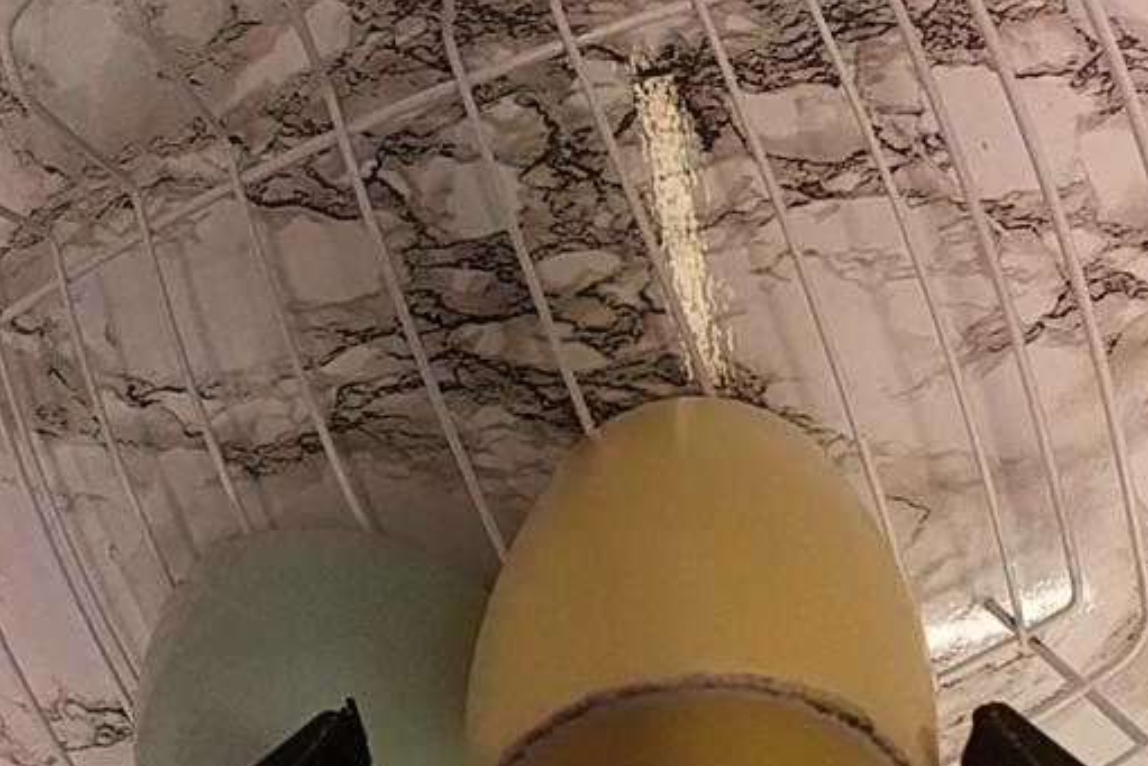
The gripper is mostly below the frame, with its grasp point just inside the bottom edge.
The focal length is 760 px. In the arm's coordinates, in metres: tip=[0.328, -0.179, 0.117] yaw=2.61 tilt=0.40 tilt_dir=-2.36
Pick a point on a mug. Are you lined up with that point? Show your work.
Mug: pixel (704, 704)
Where the gripper would land: (664, 759)
Offset right in the image ≈ 0.003 m
Offset up in the image ≈ 0.018 m
Image right, in the arm's axes = (cos(yaw), sin(yaw)) = (cos(2.61), sin(2.61)) = (-0.862, 0.507)
Image up, in the arm's axes = (-sin(yaw), cos(yaw)) = (-0.507, -0.862)
Move = offset right * image right + offset up * image up = 0.003 * (-0.862, 0.507) + 0.018 * (-0.507, -0.862) = (-0.012, -0.014) m
New position = tip + move = (0.328, -0.179) + (-0.012, -0.014) = (0.316, -0.193) m
Distance to move = sqrt((-0.012)^2 + (-0.014)^2) = 0.018 m
Lined up (within 0.02 m)? 0.018 < 0.02, so yes
